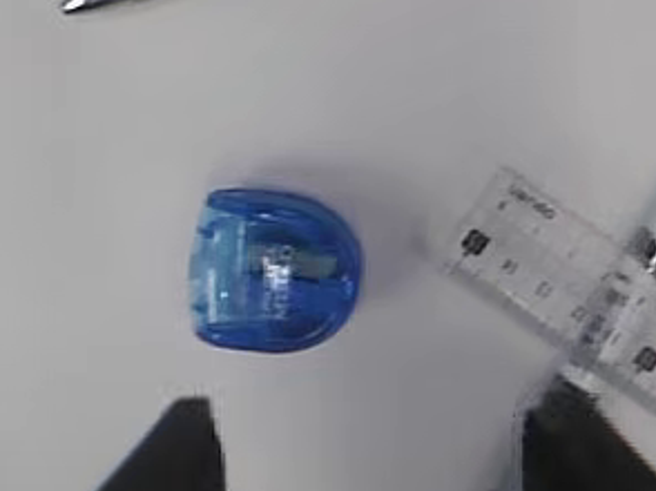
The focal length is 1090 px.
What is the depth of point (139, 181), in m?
0.268
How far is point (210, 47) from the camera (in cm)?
26.1
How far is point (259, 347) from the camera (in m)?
0.254
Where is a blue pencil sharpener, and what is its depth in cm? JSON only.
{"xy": [277, 273], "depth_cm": 25.2}
